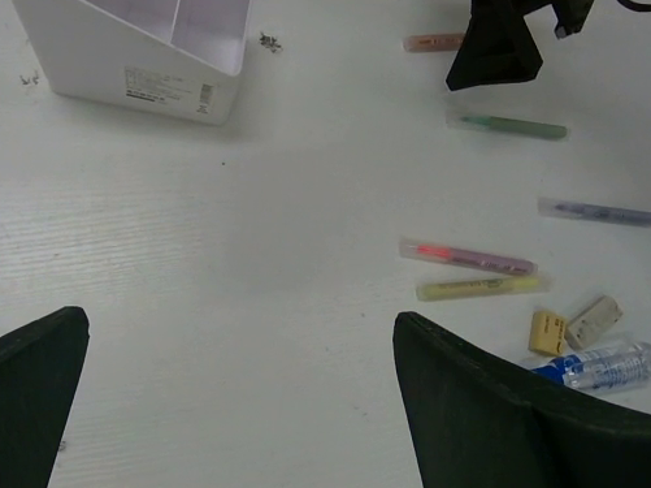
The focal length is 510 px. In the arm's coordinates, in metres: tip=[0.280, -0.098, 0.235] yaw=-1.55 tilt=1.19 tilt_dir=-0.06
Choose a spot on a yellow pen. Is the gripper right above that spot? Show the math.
Yellow pen: at (530, 283)
Going straight down, the gripper lands at: (190, 376)
Offset right in the picture ≈ 0.276 m
Offset up in the picture ≈ 0.078 m
Picture right, in the arm's axes = (cos(yaw), sin(yaw)) = (cos(-1.55), sin(-1.55)) = (0.021, -1.000)
Picture up, in the arm's axes = (-sin(yaw), cos(yaw)) = (1.000, 0.021)
Move = offset right · picture right + offset up · picture up = 0.276 · (0.021, -1.000) + 0.078 · (1.000, 0.021) = (0.084, -0.274) m
Goal = tip + move = (0.280, -0.098) + (0.084, -0.274) = (0.364, -0.372) m
Distance to move = √(0.084² + (-0.274)²) = 0.287 m
Lined up (within 0.02 m)? 0.287 ≥ 0.02, so no
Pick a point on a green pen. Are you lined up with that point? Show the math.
Green pen: at (482, 122)
Going straight down, the gripper lands at: (190, 376)
Offset right in the picture ≈ 0.250 m
Offset up in the picture ≈ 0.224 m
Picture right, in the arm's axes = (cos(yaw), sin(yaw)) = (cos(-1.55), sin(-1.55)) = (0.021, -1.000)
Picture up, in the arm's axes = (-sin(yaw), cos(yaw)) = (1.000, 0.021)
Move = offset right · picture right + offset up · picture up = 0.250 · (0.021, -1.000) + 0.224 · (1.000, 0.021) = (0.229, -0.245) m
Goal = tip + move = (0.280, -0.098) + (0.229, -0.245) = (0.509, -0.343) m
Distance to move = √(0.229² + (-0.245)²) = 0.335 m
Lined up (within 0.02 m)? 0.335 ≥ 0.02, so no
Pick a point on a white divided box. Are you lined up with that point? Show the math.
White divided box: at (114, 46)
Going straight down, the gripper lands at: (190, 376)
Offset right in the picture ≈ -0.062 m
Offset up in the picture ≈ 0.198 m
Picture right, in the arm's axes = (cos(yaw), sin(yaw)) = (cos(-1.55), sin(-1.55)) = (0.021, -1.000)
Picture up, in the arm's axes = (-sin(yaw), cos(yaw)) = (1.000, 0.021)
Move = offset right · picture right + offset up · picture up = -0.062 · (0.021, -1.000) + 0.198 · (1.000, 0.021) = (0.197, 0.066) m
Goal = tip + move = (0.280, -0.098) + (0.197, 0.066) = (0.477, -0.032) m
Distance to move = √(0.197² + 0.066²) = 0.208 m
Lined up (within 0.02 m)? 0.208 ≥ 0.02, so no
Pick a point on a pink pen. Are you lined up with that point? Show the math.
Pink pen: at (419, 250)
Going straight down, the gripper lands at: (190, 376)
Offset right in the picture ≈ 0.178 m
Offset up in the picture ≈ 0.101 m
Picture right, in the arm's axes = (cos(yaw), sin(yaw)) = (cos(-1.55), sin(-1.55)) = (0.021, -1.000)
Picture up, in the arm's axes = (-sin(yaw), cos(yaw)) = (1.000, 0.021)
Move = offset right · picture right + offset up · picture up = 0.178 · (0.021, -1.000) + 0.101 · (1.000, 0.021) = (0.105, -0.176) m
Goal = tip + move = (0.280, -0.098) + (0.105, -0.176) = (0.385, -0.274) m
Distance to move = √(0.105² + (-0.176)²) = 0.205 m
Lined up (within 0.02 m)? 0.205 ≥ 0.02, so no
